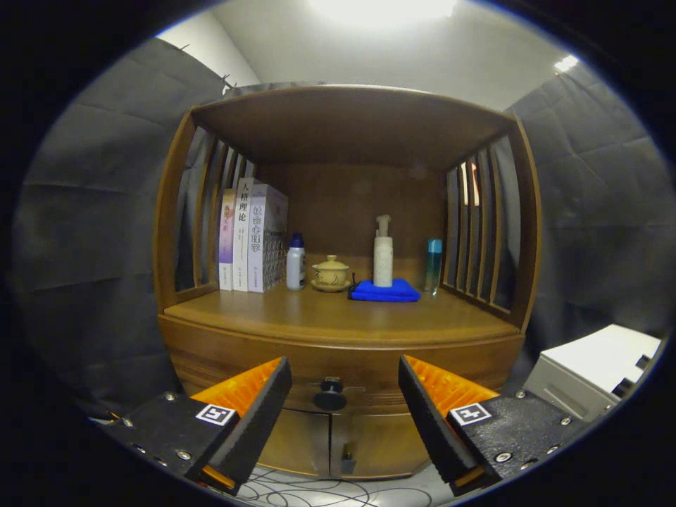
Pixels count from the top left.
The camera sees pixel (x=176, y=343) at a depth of 0.26 m.
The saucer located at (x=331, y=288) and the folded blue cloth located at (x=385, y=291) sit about 0.12 m from each other.
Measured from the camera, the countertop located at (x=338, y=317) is 0.33 m away.
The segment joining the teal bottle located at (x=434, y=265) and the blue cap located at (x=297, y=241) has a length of 0.31 m.
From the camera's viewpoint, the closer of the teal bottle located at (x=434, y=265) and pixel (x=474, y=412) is pixel (x=474, y=412).
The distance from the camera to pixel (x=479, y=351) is 0.23 m.
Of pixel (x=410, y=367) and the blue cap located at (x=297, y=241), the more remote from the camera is the blue cap located at (x=297, y=241).
